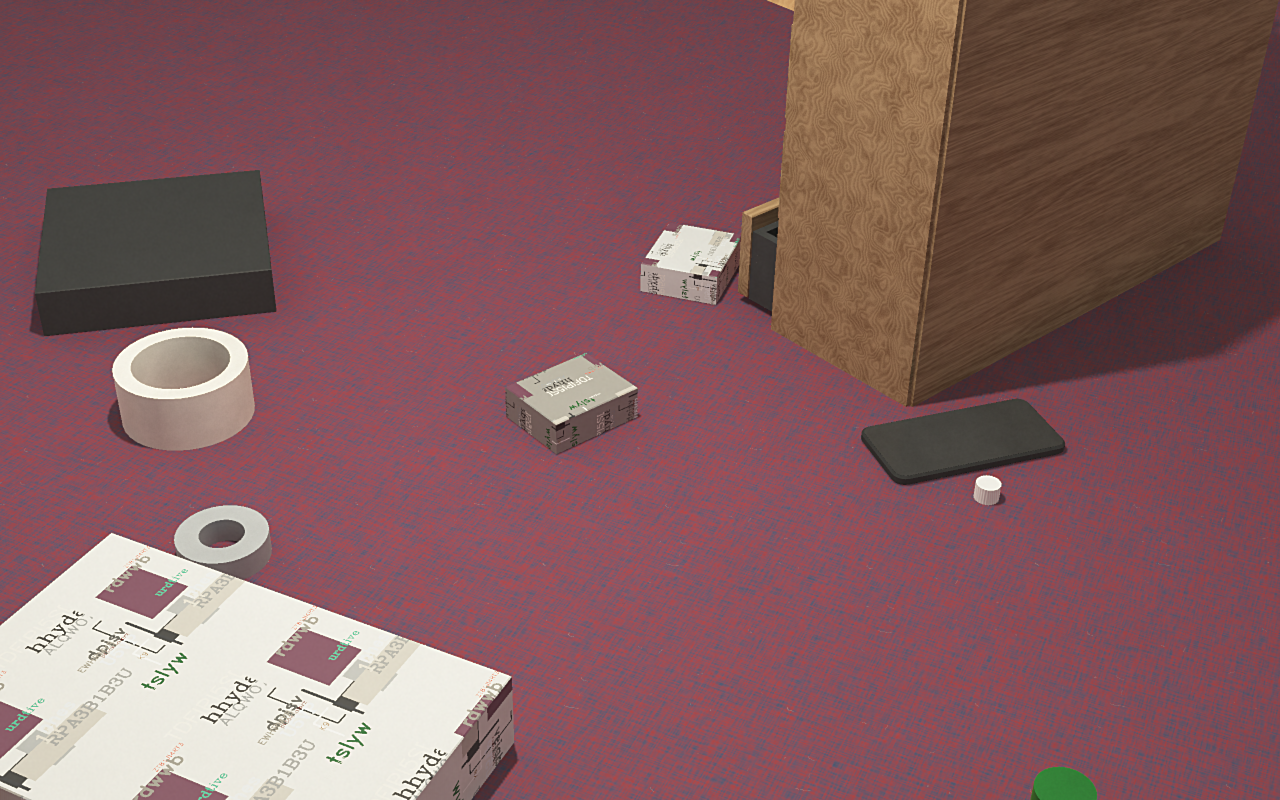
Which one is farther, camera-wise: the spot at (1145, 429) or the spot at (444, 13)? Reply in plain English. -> The spot at (444, 13) is deeper.
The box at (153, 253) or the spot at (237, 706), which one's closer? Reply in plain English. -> The spot at (237, 706), I think.
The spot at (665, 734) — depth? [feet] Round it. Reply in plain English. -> Estimated at 3 ft.
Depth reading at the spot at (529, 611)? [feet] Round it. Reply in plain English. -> It's about 4 ft away.
